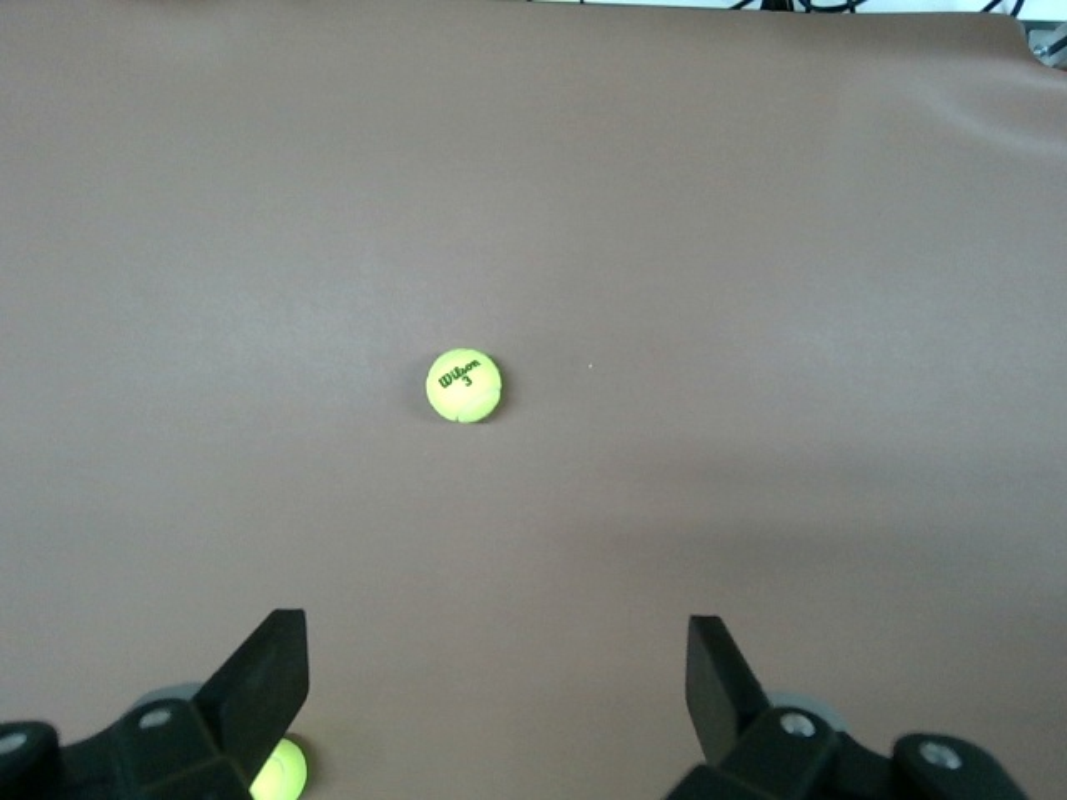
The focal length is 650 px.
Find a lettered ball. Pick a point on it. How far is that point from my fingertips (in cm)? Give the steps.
Where the fingertips would meet: at (498, 651), depth ≈ 16.4 cm
Lettered ball: at (464, 384), depth ≈ 57.4 cm
Ahead = object depth − fingertip depth = 57.4 − 16.4 = 41.0 cm
Right of the fingertips ≈ -5.6 cm
Down from the fingertips ≈ -8.3 cm
Distance = √(ahead² + right² + down²) = √(41.0² + (-5.6)² + (-8.3)²) = 42.2 cm
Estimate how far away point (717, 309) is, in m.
0.635
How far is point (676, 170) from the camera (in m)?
0.631
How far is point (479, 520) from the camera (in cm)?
63.8
